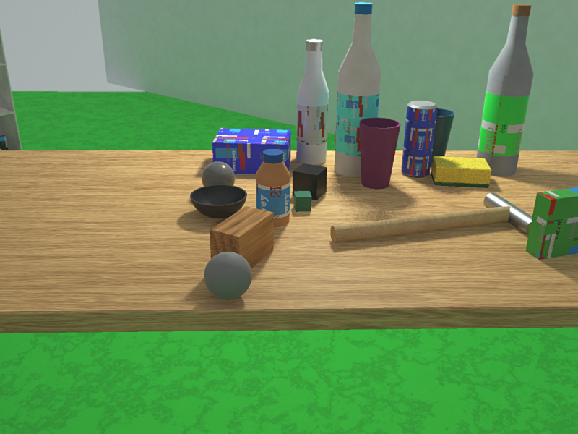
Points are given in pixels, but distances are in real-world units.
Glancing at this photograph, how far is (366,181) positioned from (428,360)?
101.3 centimetres

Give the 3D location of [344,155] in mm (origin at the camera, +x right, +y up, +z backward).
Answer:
(103, 114, -1088)

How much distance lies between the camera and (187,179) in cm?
107.4

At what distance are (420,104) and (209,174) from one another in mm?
398

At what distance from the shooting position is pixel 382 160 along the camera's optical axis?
1.014 meters

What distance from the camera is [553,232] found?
79.4 centimetres

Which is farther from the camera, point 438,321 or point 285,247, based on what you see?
point 285,247

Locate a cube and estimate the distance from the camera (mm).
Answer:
(302, 201), 940 mm

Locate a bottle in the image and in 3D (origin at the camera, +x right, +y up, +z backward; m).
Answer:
(312, 108), at (0.044, 0.203, -1.112)

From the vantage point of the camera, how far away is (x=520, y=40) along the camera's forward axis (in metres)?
1.029

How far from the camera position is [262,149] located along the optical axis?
1084 mm

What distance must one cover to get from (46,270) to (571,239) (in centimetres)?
70.4

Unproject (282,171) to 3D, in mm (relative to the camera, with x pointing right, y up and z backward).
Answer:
(-10, 67, -866)

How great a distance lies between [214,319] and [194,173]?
47.2cm

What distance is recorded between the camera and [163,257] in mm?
801

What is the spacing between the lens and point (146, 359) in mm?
1850

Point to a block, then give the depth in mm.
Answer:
[245,235], 741 mm

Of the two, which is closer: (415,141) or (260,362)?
(415,141)

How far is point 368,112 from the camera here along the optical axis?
105.2 cm

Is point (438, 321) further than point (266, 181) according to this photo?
No
